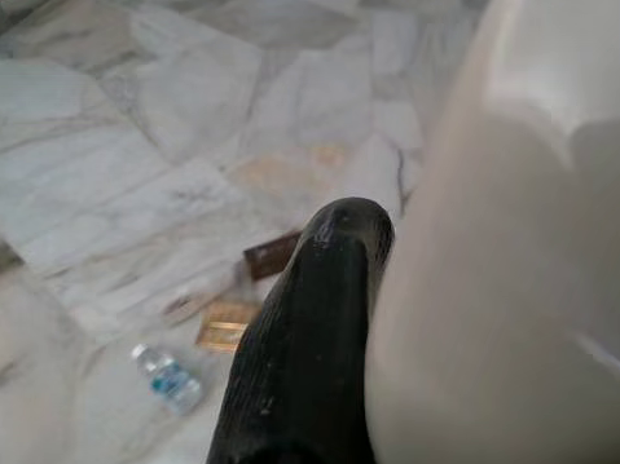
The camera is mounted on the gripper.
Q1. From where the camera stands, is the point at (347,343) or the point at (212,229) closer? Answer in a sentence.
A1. Between the point at (212,229) and the point at (347,343), the nearer to the camera turns out to be the point at (347,343).

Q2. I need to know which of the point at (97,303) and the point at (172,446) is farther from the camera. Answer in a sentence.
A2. As for the point at (97,303) and the point at (172,446), the farther away is the point at (97,303).

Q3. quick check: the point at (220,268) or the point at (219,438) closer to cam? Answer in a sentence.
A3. Of the point at (220,268) and the point at (219,438), the camera is closer to the point at (219,438).

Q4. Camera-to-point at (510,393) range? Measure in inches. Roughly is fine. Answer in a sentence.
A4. As far as I can tell, the point at (510,393) is 3 in from the camera.

